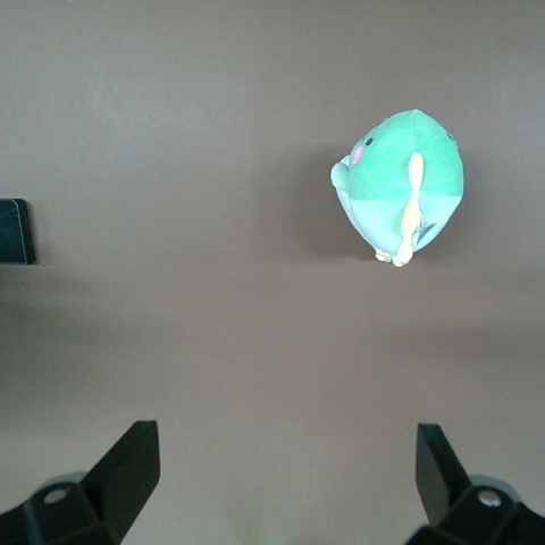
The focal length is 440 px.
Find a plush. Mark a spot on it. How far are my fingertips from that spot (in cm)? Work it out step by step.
Where the fingertips would meet: at (291, 434), depth ~ 16.4 cm
Plush: at (403, 187), depth ~ 36.3 cm
Forward = object depth - fingertip depth = 36.3 - 16.4 = 19.9 cm
Right of the fingertips ~ 7.9 cm
Down from the fingertips ~ -13.1 cm
Straight-line distance = sqrt(forward**2 + right**2 + down**2) = sqrt(19.9**2 + 7.9**2 + (-13.1)**2) = 25.1 cm
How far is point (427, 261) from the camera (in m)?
0.557
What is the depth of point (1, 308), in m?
0.596
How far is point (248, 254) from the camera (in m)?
0.565
